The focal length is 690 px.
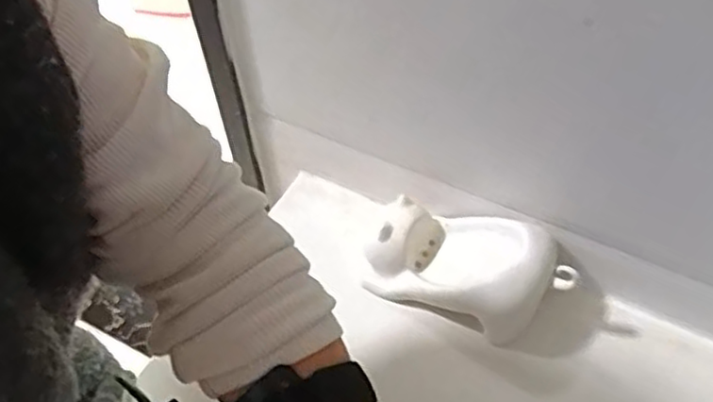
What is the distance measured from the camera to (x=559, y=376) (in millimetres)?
496

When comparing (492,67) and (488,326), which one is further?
(488,326)

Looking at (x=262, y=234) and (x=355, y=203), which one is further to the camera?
(x=355, y=203)

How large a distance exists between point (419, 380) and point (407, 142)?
0.18m

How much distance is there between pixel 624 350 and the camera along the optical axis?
505mm

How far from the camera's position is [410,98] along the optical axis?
483 mm

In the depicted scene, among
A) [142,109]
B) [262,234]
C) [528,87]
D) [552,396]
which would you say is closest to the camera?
[142,109]

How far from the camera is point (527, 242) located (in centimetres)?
48.7

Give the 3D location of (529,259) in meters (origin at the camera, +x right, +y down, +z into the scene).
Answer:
(0.118, 0.040, 0.475)

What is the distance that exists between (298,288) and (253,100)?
291mm

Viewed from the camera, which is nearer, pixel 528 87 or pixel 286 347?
pixel 286 347

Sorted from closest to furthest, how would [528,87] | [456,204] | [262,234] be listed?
[262,234] → [528,87] → [456,204]

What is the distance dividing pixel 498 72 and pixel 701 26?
11.8 cm

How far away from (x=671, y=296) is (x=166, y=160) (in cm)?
38.1

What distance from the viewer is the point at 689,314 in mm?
505

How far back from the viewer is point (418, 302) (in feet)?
1.73

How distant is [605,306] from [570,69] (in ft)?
0.68

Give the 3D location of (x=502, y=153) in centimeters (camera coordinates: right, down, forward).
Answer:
(10.0, -3.3, 47.4)

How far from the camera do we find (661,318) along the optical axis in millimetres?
520

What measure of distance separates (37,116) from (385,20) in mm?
261

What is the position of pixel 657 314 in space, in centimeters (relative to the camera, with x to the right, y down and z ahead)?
(22.7, 8.5, 52.1)

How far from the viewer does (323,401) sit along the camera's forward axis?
0.32 metres

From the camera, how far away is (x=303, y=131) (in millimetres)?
588
